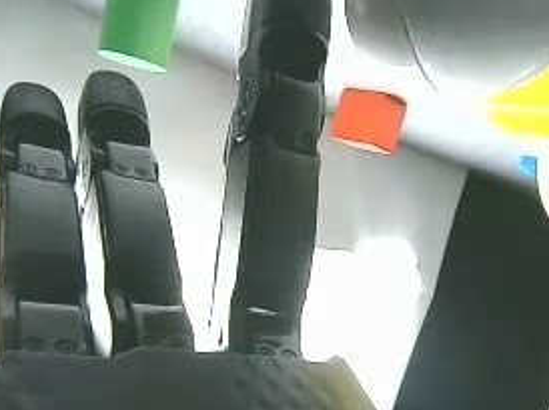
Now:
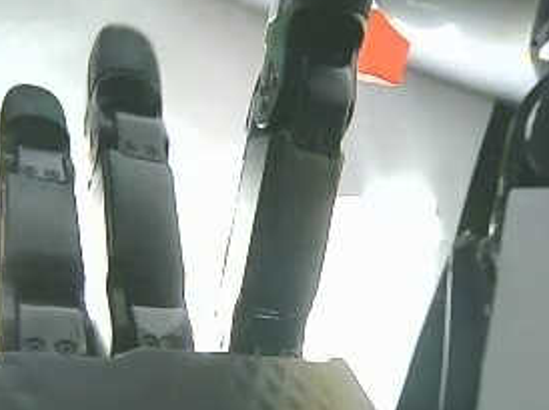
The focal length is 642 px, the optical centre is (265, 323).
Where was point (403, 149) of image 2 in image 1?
[391, 212]
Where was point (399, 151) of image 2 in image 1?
[387, 213]
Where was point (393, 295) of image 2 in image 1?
[379, 344]
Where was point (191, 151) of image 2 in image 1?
[208, 206]
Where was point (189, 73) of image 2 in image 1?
[210, 139]
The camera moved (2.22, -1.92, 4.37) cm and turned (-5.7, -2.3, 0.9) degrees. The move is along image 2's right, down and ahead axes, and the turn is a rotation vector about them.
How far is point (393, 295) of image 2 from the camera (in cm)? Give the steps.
Match in image 1: (379, 344)
Lens distortion: small
Without the rotation = (379, 344) rotated by (5.7, 2.3, -0.9) degrees = (406, 278)
Parallax in y = 278 - 295 = -17 px
Pixels from centre = 278 - 323 = -45 px
Depth = (focal length * move down - pixels from centre * move ahead) / parallax = (642 * (-1.92) - (-45) * 4.37) / (-17) = (-1232.64 - (-196.65)) / (-17) = -1035.99 / (-17) = 60.9 cm
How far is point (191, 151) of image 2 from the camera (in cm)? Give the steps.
Match in image 1: (208, 206)
Lens distortion: small
Without the rotation = (208, 206) rotated by (5.7, 2.3, -0.9) degrees = (231, 140)
Parallax in x = 231 - 191 = 40 px
Pixels from centre = 231 - 265 = -34 px
Depth = (focal length * move right - pixels from centre * move ahead) / parallax = (642 * 2.22 - (-34) * 4.37) / 40 = (1425.24 - (-148.58)) / 40 = 1573.82 / 40 = 39.3 cm
